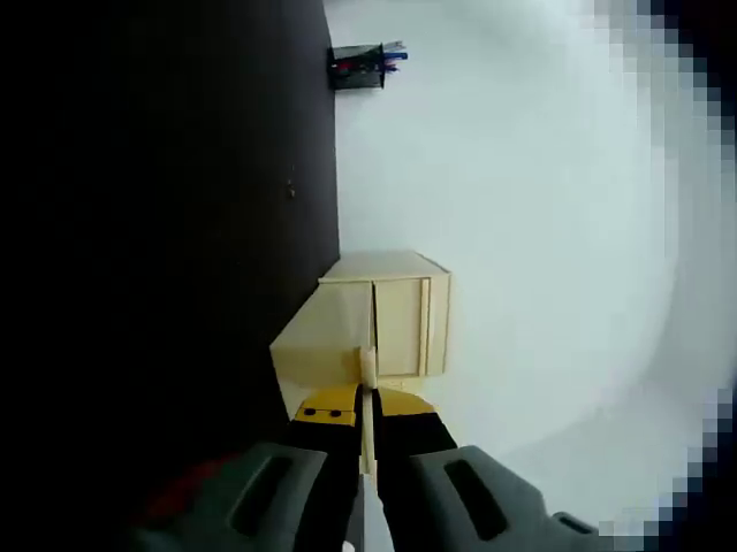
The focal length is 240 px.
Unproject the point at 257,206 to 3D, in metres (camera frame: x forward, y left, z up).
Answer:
(0.111, 0.059, 0.036)

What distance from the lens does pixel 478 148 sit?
413 millimetres

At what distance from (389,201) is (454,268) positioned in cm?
17.9

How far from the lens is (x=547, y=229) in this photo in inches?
17.50

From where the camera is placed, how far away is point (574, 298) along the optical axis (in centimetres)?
47.7

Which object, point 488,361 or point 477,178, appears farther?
point 488,361

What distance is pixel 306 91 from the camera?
19.2cm

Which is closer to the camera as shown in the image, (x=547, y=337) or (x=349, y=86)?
(x=349, y=86)

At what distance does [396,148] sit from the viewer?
416 mm

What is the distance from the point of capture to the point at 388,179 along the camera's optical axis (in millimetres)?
428

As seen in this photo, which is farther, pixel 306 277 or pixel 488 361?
pixel 488 361

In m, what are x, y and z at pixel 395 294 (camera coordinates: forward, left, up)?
(0.263, -0.025, -0.020)

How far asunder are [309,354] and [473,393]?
21.88 inches

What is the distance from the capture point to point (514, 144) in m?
0.408

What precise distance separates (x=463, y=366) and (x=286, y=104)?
562 mm

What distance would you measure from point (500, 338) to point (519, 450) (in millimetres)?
536

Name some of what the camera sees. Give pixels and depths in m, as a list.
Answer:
- dark tabletop (173,288): 0.051 m
- drawer (366,385): 0.114 m

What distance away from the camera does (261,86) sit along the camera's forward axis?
96mm
